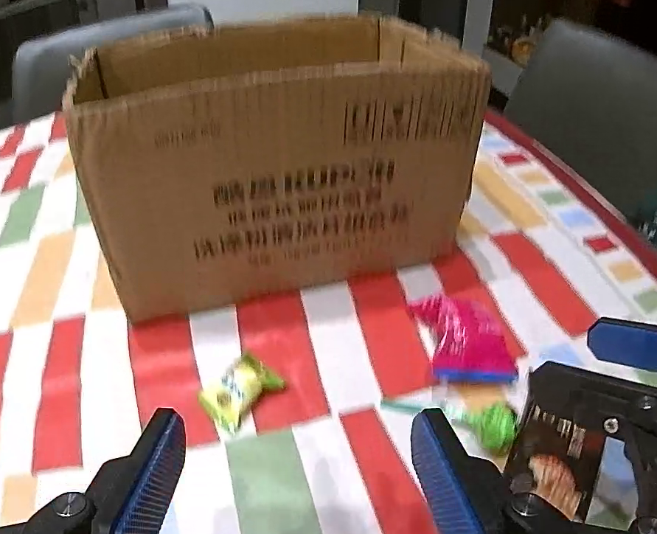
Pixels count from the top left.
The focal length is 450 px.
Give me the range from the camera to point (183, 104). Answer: 19.2 centimeters
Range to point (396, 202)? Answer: 27.6 centimeters
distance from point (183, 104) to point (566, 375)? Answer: 19.2 centimeters
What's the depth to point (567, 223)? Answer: 38.9 centimeters
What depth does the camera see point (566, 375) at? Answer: 13.5 centimeters
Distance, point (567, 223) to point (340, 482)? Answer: 32.2 centimeters
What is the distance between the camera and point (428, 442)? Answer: 10.3 centimeters
